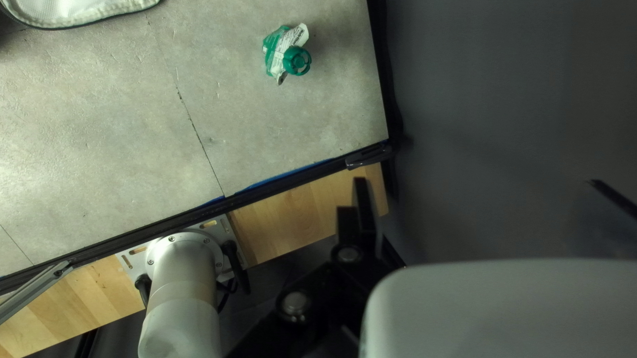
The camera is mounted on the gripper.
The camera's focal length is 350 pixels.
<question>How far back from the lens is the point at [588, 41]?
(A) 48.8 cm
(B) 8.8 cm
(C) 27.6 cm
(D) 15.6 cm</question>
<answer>C</answer>
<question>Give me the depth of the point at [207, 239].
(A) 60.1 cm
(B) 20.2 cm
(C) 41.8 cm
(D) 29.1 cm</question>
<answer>A</answer>
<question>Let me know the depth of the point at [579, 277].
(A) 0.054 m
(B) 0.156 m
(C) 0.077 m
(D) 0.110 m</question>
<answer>C</answer>
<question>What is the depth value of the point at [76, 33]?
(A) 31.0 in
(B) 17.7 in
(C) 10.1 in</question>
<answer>B</answer>
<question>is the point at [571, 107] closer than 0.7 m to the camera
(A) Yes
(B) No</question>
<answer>A</answer>
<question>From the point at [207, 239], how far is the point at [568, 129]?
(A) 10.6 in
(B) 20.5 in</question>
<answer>B</answer>
